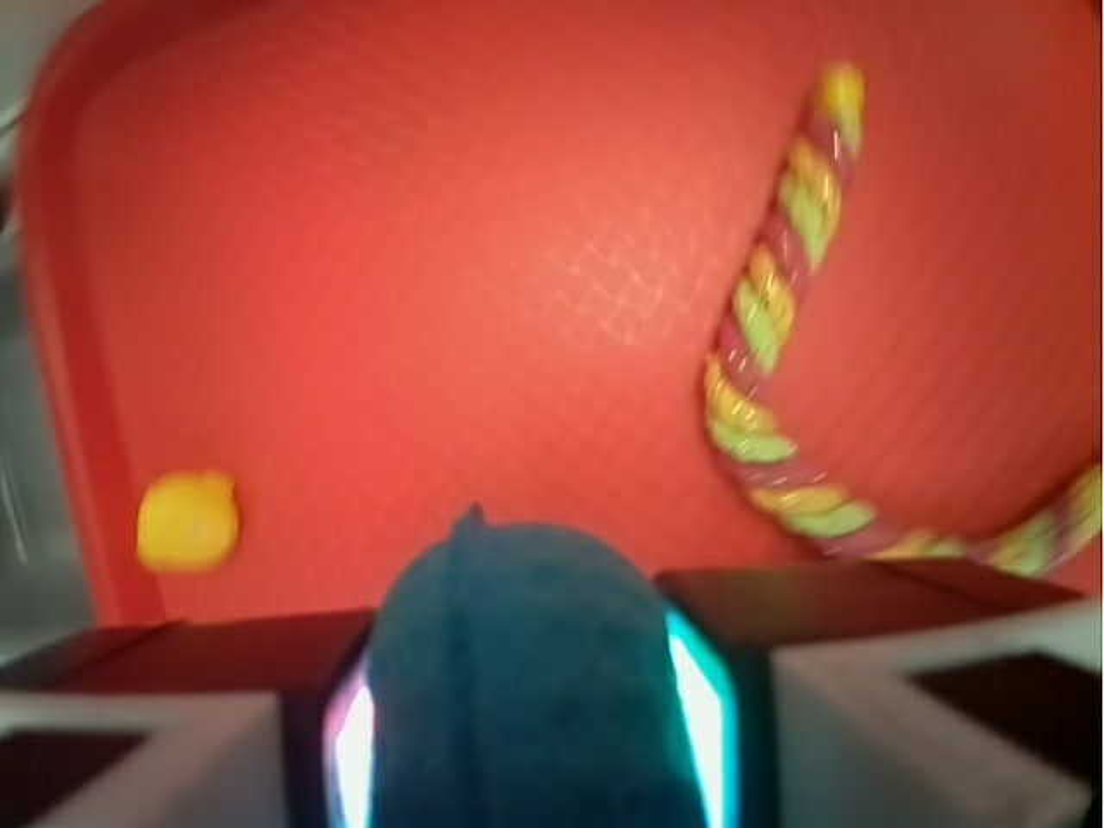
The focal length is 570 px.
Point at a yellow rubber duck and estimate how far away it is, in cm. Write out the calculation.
Pixel: (185, 513)
Opposite edges: (138, 521), (238, 521)
Apparent size = 238 - 138 = 100 px
Physical size: about 3.3 cm
Distance = focal length * physical size / apparent size = 570 * 3.3 / 100 = 18.8 cm
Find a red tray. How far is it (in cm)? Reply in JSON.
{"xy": [392, 263], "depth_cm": 17.7}
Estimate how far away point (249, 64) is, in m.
0.173
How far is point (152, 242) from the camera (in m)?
0.185
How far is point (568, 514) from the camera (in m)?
0.180
